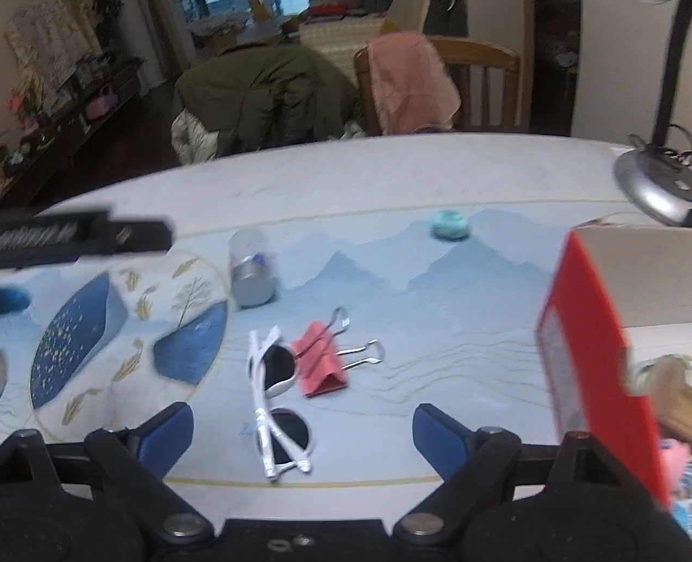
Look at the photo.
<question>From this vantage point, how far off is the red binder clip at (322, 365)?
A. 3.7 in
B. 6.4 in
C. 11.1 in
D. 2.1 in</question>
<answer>C.</answer>
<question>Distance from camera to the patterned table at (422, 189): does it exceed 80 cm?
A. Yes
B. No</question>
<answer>B.</answer>
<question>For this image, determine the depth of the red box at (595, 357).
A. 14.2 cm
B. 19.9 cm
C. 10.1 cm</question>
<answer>B.</answer>
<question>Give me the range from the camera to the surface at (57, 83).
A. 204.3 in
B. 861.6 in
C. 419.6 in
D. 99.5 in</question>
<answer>D.</answer>
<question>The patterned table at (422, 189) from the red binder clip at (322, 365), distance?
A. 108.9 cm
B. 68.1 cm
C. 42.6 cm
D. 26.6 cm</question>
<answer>D.</answer>
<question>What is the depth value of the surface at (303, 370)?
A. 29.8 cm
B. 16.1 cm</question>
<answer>A.</answer>
